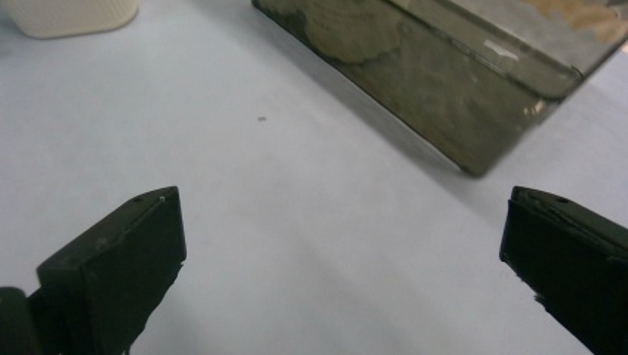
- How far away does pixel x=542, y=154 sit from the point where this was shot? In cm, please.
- 22.0 centimeters.
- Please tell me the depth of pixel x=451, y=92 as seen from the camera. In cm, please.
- 18.0 centimeters.
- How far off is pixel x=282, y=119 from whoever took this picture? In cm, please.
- 23.5 centimeters.
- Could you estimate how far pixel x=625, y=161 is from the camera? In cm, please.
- 21.7 centimeters.
